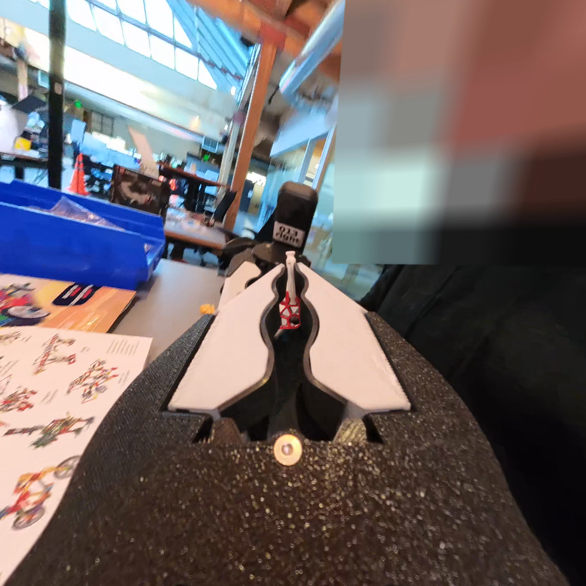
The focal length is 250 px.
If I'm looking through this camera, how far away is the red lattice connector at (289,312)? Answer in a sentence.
In camera coordinates, the red lattice connector at (289,312) has a depth of 14.7 centimeters.

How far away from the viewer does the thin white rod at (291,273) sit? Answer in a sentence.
Looking through the camera, the thin white rod at (291,273) is about 13.3 centimeters away.

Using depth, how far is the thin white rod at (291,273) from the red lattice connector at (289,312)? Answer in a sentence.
The distance from the thin white rod at (291,273) to the red lattice connector at (289,312) is 2.7 centimeters.

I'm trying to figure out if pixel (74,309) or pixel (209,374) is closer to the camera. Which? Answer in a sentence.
From the camera's viewpoint, the closer of pixel (74,309) and pixel (209,374) is pixel (209,374).

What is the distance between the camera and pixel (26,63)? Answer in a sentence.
From where the picture was taken, pixel (26,63) is about 419.7 centimeters away.

